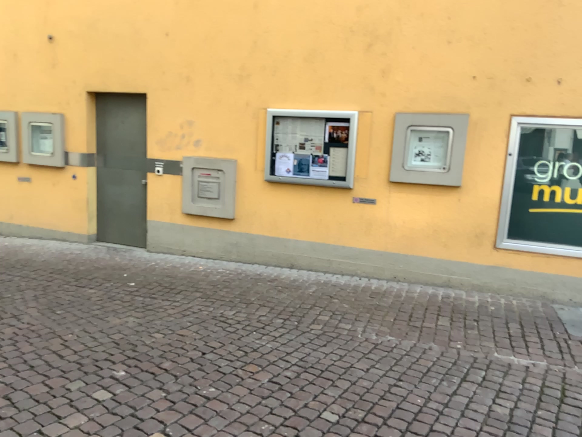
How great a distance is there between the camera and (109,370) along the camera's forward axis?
298 centimetres

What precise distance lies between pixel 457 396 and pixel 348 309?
1634mm

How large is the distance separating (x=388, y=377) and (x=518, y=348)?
4.05 feet

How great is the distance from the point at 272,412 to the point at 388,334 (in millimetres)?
1525

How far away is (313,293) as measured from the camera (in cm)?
497

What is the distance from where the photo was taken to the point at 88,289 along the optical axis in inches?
193

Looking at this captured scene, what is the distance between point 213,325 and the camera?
393 centimetres

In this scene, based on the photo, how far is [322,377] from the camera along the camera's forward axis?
3.06 m

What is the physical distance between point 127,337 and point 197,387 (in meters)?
0.99

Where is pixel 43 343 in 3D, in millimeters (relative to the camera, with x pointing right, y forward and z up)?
(-1691, 3336, -868)

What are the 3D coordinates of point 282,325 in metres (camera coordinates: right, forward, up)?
(-0.04, 3.99, -0.89)

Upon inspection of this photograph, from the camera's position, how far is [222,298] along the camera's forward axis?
4770 millimetres

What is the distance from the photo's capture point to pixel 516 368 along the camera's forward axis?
331cm

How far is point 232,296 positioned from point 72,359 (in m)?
1.95

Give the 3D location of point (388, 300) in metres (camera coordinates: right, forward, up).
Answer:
(1.01, 4.72, -0.80)

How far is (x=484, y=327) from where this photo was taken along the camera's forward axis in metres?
4.02

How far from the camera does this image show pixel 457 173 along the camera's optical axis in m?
4.95
